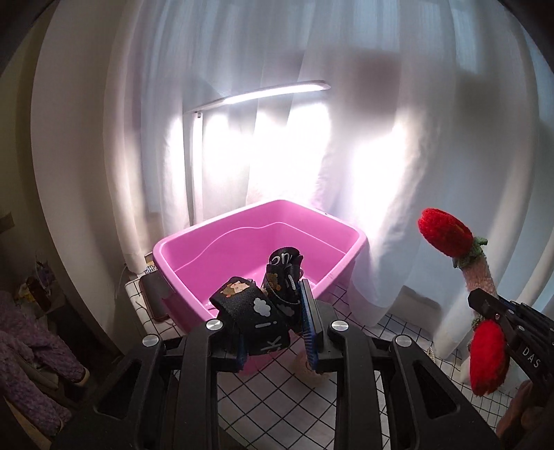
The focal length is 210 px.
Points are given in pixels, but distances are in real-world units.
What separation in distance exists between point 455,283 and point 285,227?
44.5 centimetres

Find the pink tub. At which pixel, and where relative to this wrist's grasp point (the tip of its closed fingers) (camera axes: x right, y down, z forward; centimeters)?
[180,242], offset (-17.3, -1.4, 22.4)

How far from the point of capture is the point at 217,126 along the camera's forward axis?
0.50 metres

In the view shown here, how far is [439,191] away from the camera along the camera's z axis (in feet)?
0.96

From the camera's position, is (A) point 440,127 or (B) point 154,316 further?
(B) point 154,316

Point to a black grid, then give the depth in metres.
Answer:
(277,391), 0.293 metres

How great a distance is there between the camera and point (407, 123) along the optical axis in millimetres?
268

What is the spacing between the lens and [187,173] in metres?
0.54

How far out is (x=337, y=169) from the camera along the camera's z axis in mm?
452

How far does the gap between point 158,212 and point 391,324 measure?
69.7 centimetres

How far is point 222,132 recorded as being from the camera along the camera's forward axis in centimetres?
51.8

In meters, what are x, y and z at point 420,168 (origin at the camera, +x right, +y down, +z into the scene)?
(0.226, -0.100, 0.270)

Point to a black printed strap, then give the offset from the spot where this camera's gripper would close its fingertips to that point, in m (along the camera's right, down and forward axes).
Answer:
(255, 313), offset (-0.010, 0.002, -0.041)

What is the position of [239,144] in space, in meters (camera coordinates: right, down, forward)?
(-0.115, -0.263, 0.599)

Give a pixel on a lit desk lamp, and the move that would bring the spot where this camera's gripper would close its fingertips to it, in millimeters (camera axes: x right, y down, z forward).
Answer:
(263, 95), offset (-26, -300, 224)

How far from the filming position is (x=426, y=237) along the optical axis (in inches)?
6.79

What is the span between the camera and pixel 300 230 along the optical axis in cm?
52.8

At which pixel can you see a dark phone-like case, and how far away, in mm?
(156, 298), 424 mm

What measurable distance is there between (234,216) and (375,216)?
28.6cm

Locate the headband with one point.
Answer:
[480,273]

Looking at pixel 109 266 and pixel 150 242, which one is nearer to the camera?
pixel 109 266

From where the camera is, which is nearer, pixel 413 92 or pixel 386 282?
pixel 413 92

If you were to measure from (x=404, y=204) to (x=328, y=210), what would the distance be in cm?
21.9
